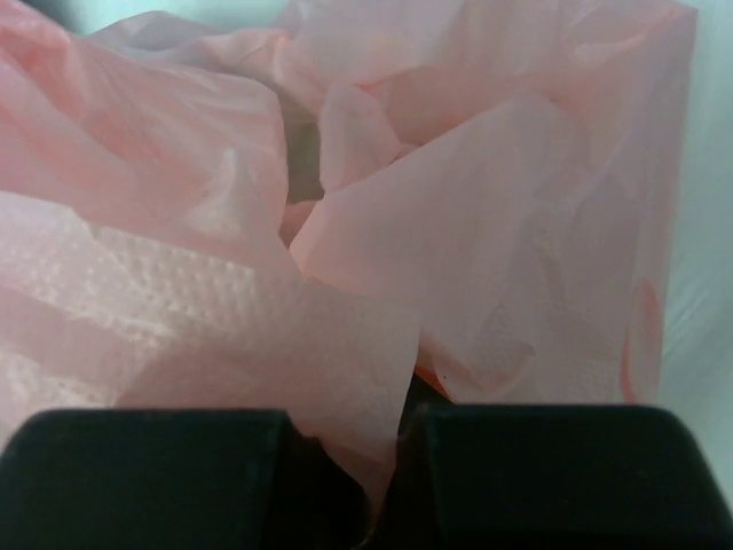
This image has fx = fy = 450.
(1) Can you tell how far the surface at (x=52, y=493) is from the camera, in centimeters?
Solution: around 3.0 cm
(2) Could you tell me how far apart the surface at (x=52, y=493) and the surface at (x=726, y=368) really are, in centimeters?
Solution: around 17.7 cm
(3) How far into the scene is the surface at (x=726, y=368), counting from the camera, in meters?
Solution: around 0.142 m
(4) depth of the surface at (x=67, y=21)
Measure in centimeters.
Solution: around 23.1 cm
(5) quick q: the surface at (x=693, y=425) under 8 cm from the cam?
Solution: yes
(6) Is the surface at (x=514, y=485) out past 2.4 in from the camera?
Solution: no
